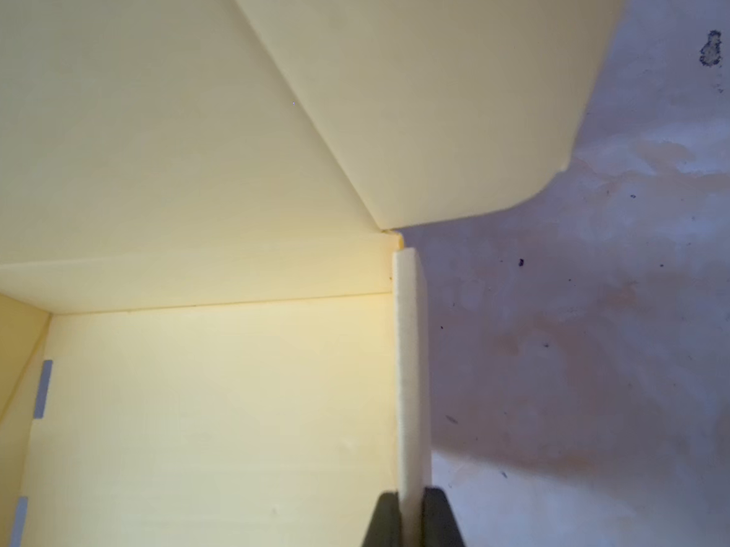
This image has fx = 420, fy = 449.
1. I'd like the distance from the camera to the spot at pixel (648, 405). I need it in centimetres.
Approx. 15.9 centimetres
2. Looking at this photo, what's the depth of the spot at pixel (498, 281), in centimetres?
Approx. 21.7 centimetres
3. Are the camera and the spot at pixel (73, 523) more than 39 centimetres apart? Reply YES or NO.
NO
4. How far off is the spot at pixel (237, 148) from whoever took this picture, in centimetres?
Approx. 7.8 centimetres
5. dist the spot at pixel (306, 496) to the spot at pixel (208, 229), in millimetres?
Approx. 94 millimetres
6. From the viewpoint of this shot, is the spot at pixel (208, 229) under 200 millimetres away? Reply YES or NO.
YES
